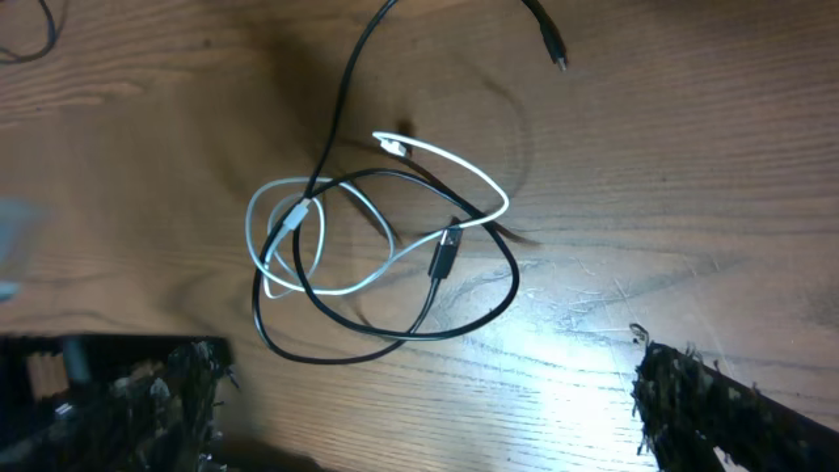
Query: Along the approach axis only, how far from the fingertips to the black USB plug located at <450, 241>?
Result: 21.2 cm.
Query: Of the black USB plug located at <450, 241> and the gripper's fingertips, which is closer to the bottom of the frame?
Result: The gripper's fingertips.
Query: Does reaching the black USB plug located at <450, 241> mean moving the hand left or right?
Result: Right.
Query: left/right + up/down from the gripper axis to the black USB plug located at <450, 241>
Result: Right by 2.4 cm / down by 6.5 cm.
